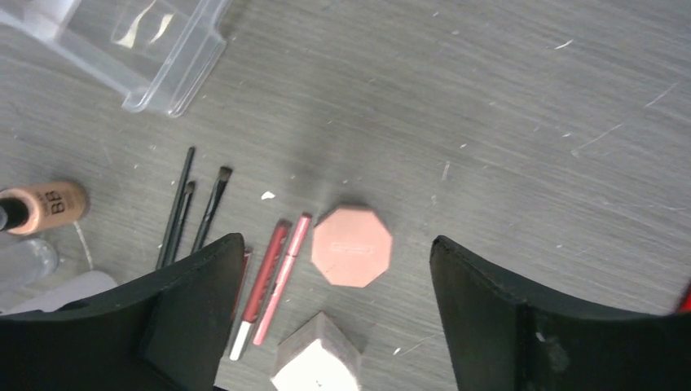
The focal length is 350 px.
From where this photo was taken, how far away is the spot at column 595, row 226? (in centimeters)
It's roughly 30.5 cm from the lens.

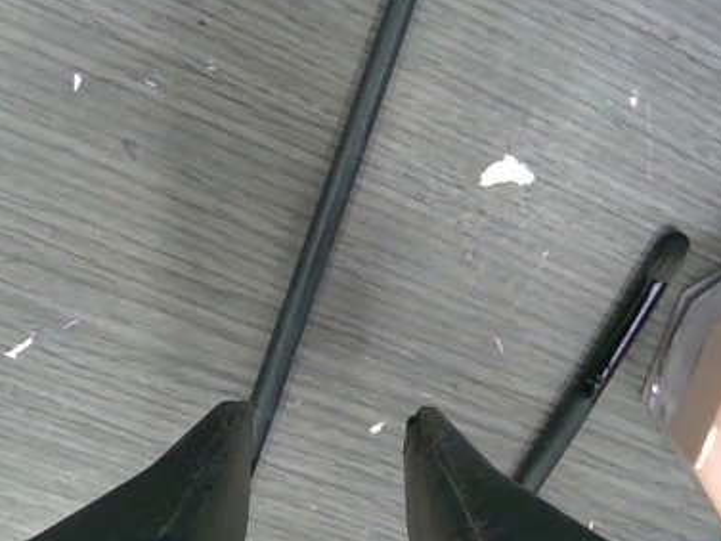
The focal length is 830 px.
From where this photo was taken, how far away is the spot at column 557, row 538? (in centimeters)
It's roughly 8.4 cm from the lens.

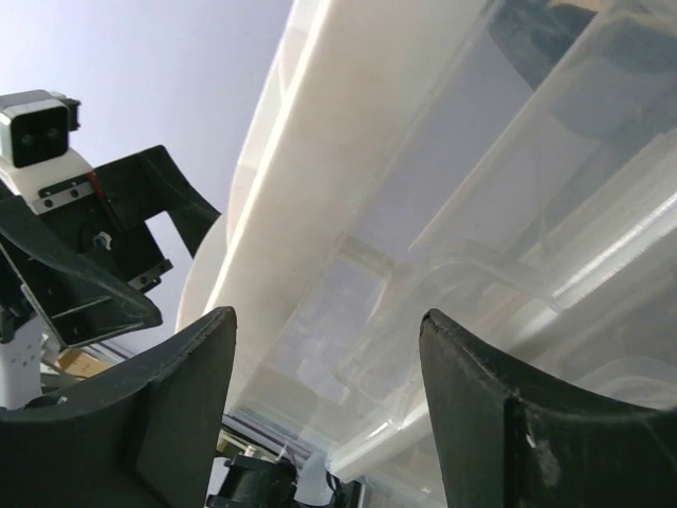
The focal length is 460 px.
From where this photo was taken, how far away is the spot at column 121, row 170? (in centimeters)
It's roughly 34.3 cm from the lens.

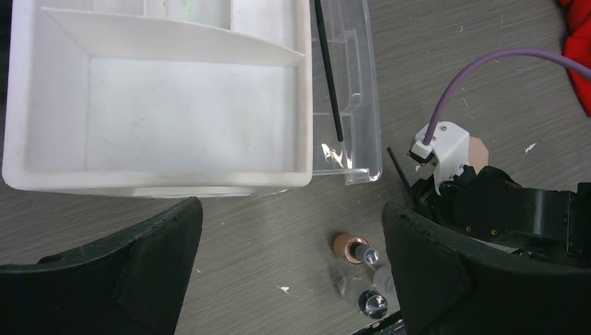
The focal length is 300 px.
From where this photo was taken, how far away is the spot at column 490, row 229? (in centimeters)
It's roughly 26.0 cm from the lens.

